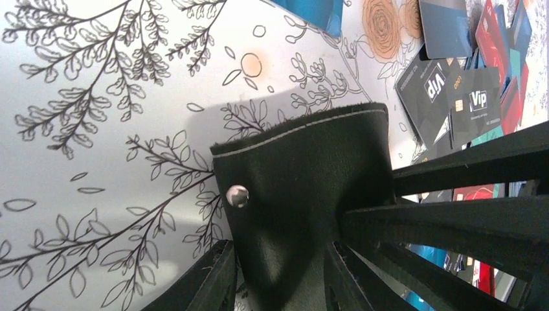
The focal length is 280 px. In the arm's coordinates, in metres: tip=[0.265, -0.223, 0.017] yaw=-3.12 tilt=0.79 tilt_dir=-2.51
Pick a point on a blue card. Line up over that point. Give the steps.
Blue card: at (443, 12)
Where the gripper would land: (281, 256)
Error right in the picture ≈ 0.164 m
Error up in the picture ≈ 0.133 m
Picture right, in the arm's axes = (cos(yaw), sin(yaw)) = (cos(-3.12), sin(-3.12)) = (-1.000, -0.022)
Picture up, in the arm's axes = (-sin(yaw), cos(yaw)) = (0.022, -1.000)
Move = error right · picture right + error up · picture up = 0.164 · (-1.000, -0.022) + 0.133 · (0.022, -1.000) = (-0.161, -0.137) m
Goal = tip + move = (0.265, -0.223) + (-0.161, -0.137) = (0.104, -0.360) m
Length of the move = √((-0.161)² + (-0.137)²) = 0.211 m
Lined up before moving (within 0.02 m)? 0.211 ≥ 0.02, so no
